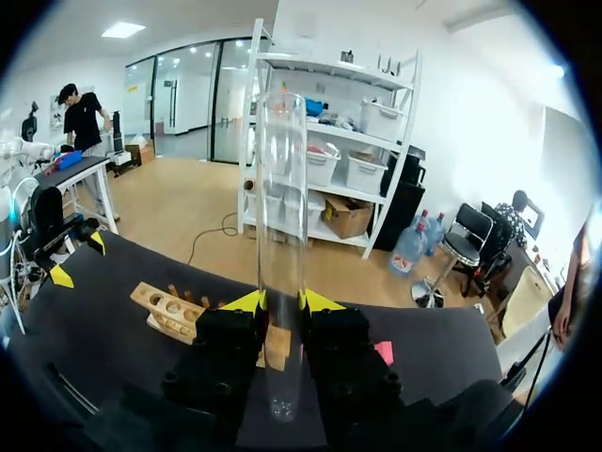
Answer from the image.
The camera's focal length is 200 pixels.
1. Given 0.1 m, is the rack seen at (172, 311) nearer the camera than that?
No.
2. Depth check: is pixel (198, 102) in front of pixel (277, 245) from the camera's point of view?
No.
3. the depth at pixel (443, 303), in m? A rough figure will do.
1.2
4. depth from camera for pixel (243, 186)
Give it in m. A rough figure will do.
1.5
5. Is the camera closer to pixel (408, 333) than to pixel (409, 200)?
Yes.
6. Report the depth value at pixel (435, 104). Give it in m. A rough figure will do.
1.2
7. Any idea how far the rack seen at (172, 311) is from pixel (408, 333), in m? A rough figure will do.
0.4
